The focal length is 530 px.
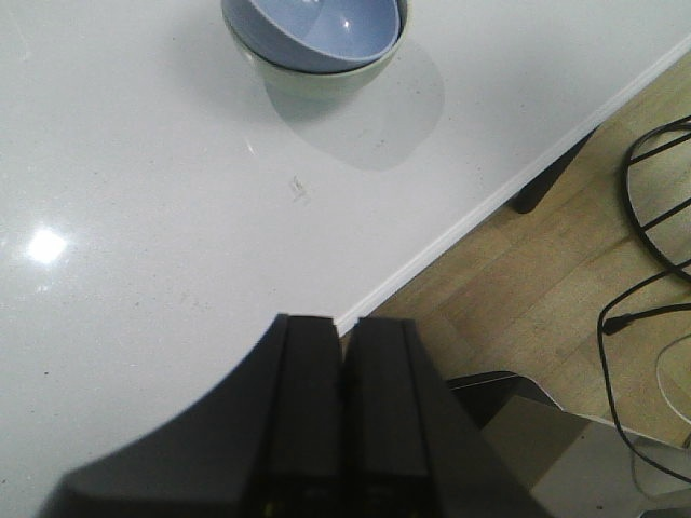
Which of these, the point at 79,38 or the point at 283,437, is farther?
the point at 79,38

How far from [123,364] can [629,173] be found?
4.598 ft

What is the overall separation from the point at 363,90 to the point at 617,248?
1.099 m

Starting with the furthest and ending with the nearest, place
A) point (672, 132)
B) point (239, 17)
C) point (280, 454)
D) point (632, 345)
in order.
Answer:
point (672, 132) → point (632, 345) → point (239, 17) → point (280, 454)

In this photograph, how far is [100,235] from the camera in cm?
35.2

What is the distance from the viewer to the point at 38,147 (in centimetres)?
37.3

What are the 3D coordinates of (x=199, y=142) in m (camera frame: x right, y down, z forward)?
(-0.107, -0.067, 0.386)

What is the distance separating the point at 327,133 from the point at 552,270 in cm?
100.5

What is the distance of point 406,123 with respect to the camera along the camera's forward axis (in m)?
0.409

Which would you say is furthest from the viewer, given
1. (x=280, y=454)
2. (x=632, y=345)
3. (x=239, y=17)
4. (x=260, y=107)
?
(x=632, y=345)

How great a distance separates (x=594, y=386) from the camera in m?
1.159

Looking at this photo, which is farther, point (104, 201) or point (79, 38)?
point (79, 38)

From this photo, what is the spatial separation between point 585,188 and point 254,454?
1434 millimetres

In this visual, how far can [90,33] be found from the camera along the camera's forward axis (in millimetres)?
415

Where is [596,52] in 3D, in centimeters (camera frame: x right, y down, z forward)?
(21.3, -15.6, 45.5)

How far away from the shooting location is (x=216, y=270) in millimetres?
349

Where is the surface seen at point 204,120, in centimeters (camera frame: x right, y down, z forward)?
(-10.5, -8.5, 39.4)

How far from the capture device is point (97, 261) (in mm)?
344

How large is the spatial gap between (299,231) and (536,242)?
3.408 feet

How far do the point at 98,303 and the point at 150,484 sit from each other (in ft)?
0.988

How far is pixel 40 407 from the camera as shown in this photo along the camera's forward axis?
1.008ft

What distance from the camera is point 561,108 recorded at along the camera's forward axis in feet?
1.402

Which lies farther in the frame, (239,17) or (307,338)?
(239,17)
